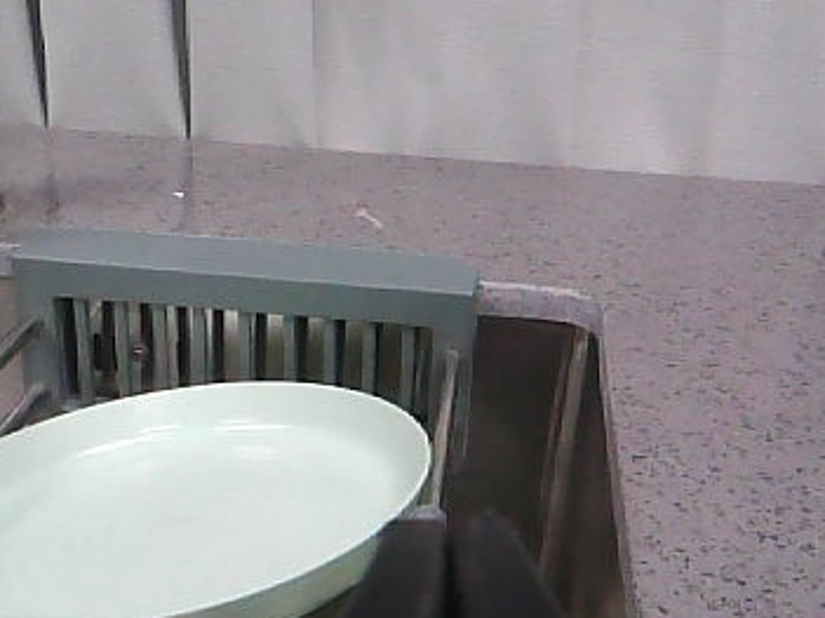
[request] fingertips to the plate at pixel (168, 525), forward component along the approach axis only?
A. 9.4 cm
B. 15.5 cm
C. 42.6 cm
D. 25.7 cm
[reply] D
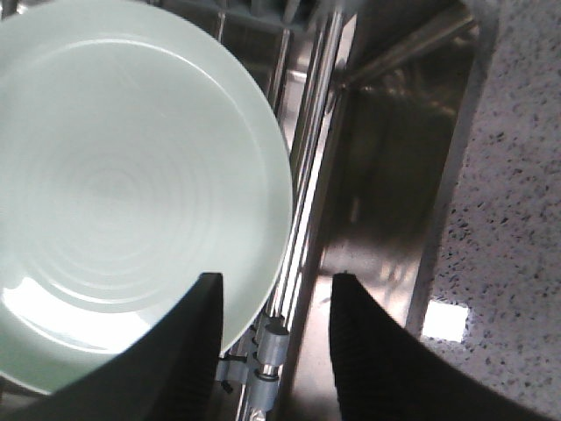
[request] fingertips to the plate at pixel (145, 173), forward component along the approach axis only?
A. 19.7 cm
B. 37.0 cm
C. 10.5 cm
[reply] C
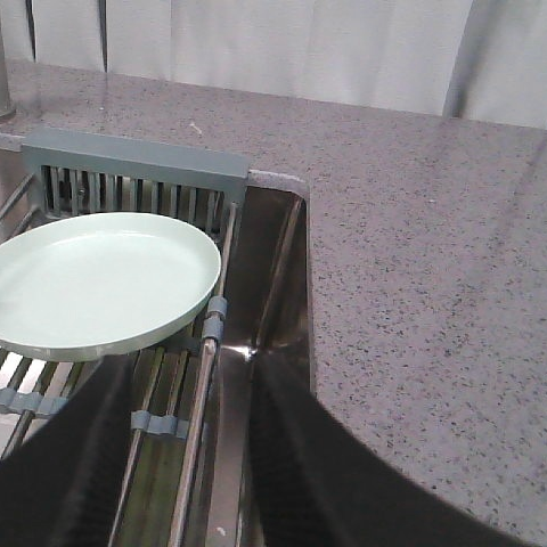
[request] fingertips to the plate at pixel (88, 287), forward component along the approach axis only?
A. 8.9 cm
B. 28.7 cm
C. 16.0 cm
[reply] B
